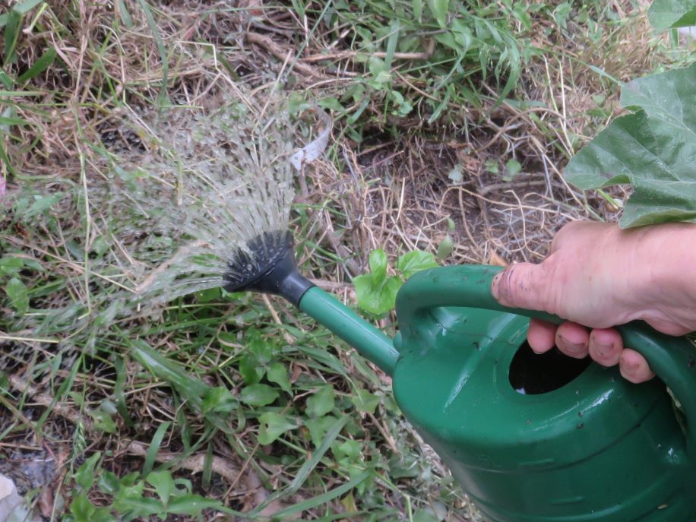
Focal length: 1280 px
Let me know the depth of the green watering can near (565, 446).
0.845 meters
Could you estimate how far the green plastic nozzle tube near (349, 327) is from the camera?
1.047 meters
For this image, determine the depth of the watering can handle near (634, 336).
0.818 meters
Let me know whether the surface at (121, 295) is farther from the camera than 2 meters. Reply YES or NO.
NO
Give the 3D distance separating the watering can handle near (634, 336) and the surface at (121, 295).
0.639 meters
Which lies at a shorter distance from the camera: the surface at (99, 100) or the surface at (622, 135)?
the surface at (622, 135)
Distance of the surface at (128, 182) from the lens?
1.295 meters
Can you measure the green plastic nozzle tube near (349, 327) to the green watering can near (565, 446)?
0.271 meters
